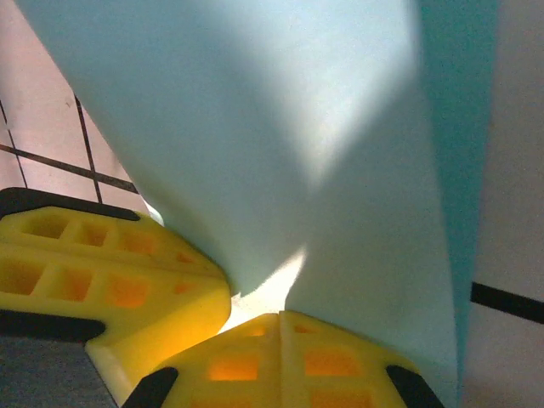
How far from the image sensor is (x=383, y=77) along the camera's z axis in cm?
5.5

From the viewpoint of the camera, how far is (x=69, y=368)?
69mm

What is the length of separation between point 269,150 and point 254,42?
0.022 metres

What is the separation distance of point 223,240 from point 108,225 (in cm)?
3.5

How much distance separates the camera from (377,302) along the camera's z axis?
0.070 meters

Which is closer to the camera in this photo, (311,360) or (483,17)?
(483,17)

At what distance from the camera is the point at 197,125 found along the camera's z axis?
87 mm

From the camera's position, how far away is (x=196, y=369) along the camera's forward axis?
6.4 centimetres

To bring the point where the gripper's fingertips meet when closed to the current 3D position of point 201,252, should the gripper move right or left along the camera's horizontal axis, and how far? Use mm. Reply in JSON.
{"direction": "left", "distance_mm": 23}

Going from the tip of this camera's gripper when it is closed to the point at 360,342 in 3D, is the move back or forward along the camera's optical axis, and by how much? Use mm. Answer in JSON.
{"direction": "back", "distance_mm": 21}

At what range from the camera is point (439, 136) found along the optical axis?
5.3cm

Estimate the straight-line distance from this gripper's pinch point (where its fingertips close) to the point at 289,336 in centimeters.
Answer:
1.9

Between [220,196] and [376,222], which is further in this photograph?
[220,196]

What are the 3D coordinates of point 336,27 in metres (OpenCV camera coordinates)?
(0.011, -0.030, 0.056)

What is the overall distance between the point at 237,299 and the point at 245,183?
0.038 m

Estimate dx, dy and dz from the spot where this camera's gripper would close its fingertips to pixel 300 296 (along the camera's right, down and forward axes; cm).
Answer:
(0.5, -1.2, -0.9)

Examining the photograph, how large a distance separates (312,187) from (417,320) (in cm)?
3.4

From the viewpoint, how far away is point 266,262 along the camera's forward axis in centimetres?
8.8

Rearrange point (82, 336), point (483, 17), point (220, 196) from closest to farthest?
point (483, 17), point (82, 336), point (220, 196)

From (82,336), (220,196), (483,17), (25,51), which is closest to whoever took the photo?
(483,17)

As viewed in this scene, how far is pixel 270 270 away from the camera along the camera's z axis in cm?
8.8

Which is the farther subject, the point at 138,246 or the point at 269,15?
the point at 138,246

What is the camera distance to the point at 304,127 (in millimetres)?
67

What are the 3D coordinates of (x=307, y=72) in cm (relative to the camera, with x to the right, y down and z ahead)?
(0.7, -2.5, 6.3)

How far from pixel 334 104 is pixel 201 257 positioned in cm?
6.0

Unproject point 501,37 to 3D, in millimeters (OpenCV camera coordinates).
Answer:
(31, -23, 45)

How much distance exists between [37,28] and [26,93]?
0.045 metres
